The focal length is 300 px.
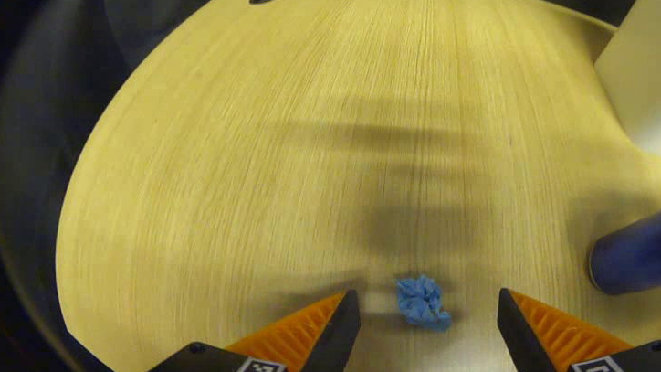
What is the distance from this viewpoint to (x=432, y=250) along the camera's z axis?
0.559 feet

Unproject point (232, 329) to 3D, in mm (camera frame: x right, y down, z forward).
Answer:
(-74, 104, 167)

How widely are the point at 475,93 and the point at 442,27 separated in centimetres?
12.2

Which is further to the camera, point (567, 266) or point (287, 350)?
point (567, 266)

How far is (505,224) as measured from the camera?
17.0cm

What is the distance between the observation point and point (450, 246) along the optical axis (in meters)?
0.170

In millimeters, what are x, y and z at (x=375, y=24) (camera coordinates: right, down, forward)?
(37, -206, 283)

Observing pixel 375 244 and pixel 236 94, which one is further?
pixel 236 94

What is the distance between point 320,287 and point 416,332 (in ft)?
0.213

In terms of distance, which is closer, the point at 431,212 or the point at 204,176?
the point at 431,212

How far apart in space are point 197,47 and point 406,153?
0.301 meters

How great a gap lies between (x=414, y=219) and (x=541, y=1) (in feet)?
1.514

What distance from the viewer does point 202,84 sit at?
0.266m

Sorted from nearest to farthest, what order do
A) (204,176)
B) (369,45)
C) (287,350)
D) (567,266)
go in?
(287,350)
(567,266)
(204,176)
(369,45)

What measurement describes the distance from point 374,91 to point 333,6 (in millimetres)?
184

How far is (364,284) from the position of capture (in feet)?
0.550

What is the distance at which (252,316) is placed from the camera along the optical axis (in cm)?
16.9

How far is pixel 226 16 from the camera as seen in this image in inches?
13.08

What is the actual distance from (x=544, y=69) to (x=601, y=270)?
244 mm

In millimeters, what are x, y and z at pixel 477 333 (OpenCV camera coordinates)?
(81, 106, 142)

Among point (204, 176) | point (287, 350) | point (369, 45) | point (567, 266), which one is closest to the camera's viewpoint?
point (287, 350)

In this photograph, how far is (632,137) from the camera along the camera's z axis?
0.172 meters

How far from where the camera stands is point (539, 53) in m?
0.239
